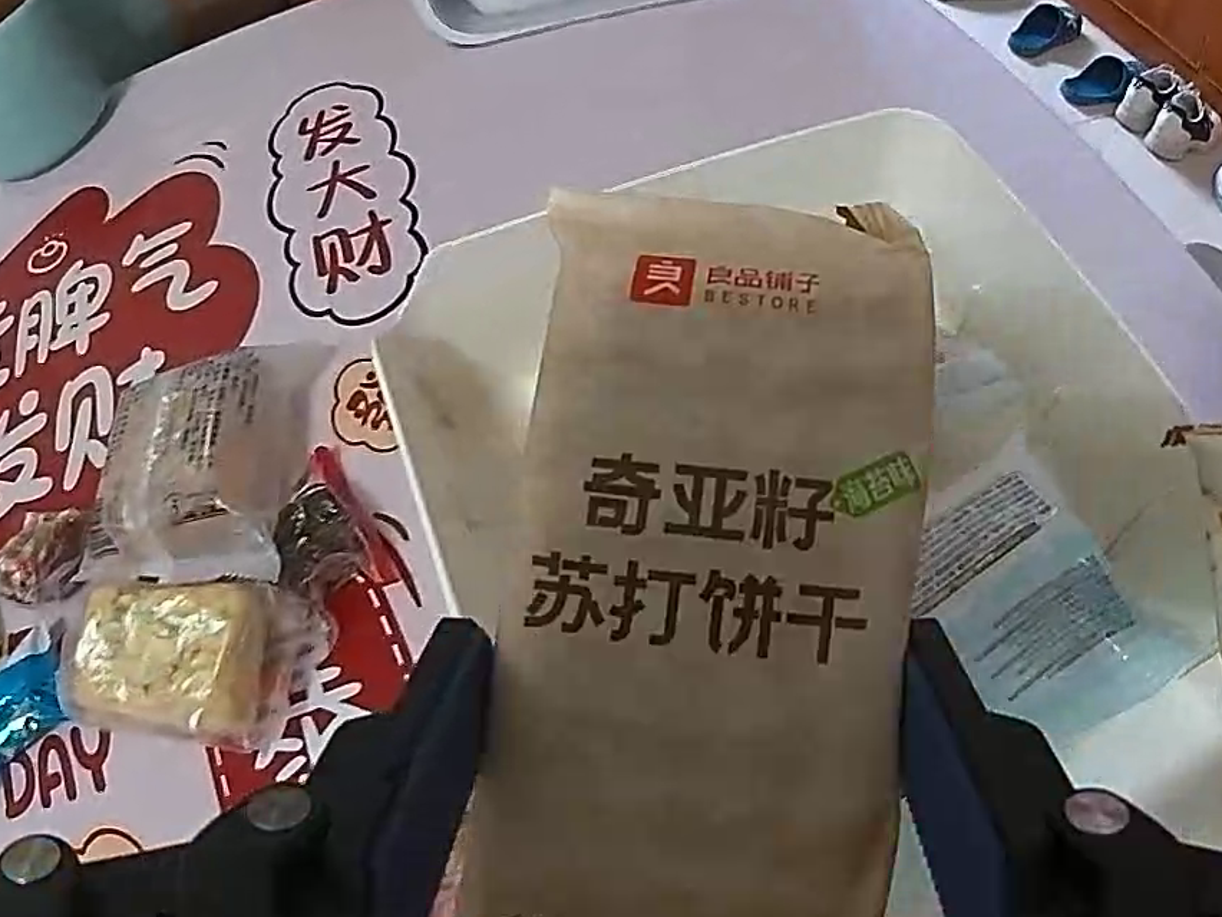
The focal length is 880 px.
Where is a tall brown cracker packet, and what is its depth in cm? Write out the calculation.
Location: (684, 801)
Opposite edges: (505, 597), (901, 655)
Apparent size = √((901 - 505)² + (655 - 597)²) = 400 px
True size ≈ 5.1 cm
Distance = focal length · true size / apparent size = 880 · 5.1 / 400 = 11.2 cm
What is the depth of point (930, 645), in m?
0.107
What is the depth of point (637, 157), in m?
0.460
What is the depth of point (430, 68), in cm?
51.9
